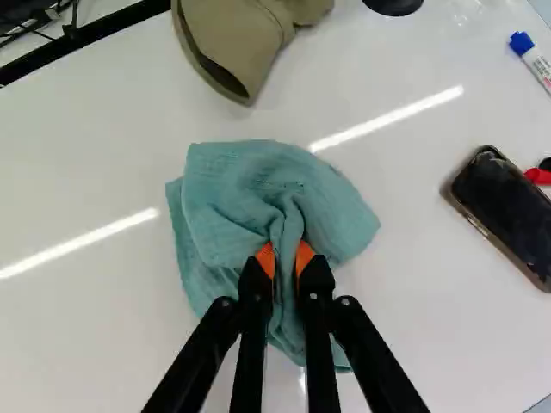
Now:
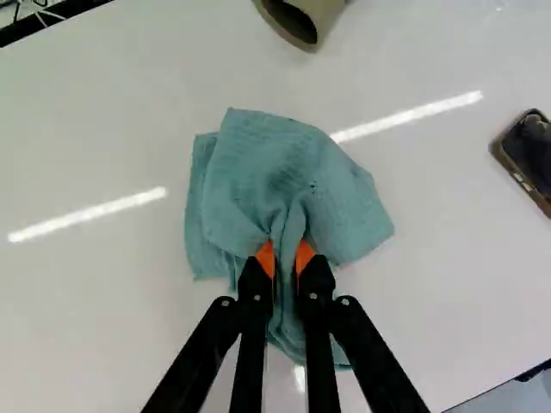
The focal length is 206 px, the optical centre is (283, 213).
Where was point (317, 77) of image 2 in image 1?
[255, 131]
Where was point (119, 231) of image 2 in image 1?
[60, 311]
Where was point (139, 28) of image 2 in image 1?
[73, 94]
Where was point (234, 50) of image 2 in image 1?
[169, 109]
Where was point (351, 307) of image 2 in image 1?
on the gripper
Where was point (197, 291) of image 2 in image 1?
[142, 371]
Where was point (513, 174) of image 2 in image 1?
[465, 216]
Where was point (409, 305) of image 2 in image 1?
hidden
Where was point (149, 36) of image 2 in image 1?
[83, 101]
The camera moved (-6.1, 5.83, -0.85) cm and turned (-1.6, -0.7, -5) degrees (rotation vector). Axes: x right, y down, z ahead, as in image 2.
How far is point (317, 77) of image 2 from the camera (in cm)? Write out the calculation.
Match in image 1: (255, 131)
Lens distortion: small
With the camera's turn undone = (255, 131) rotated by (1.6, 0.7, 5) degrees = (265, 122)
Parallax in x = 265 − 317 = -52 px
Pixels from centre = 265 − 283 = -18 px
Depth = (focal length × move right − pixels from centre × move ahead) / parallax = (206 × (-6.1) − (-18) × (-0.85)) / (-52) = (-1256.6 − 15.3) / (-52) = -1271.9 / (-52) = 24.5 cm
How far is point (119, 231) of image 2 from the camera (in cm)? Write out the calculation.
Match in image 1: (60, 311)
Lens distortion: too large to triangulate
Depth by eye ≈ 22.3 cm
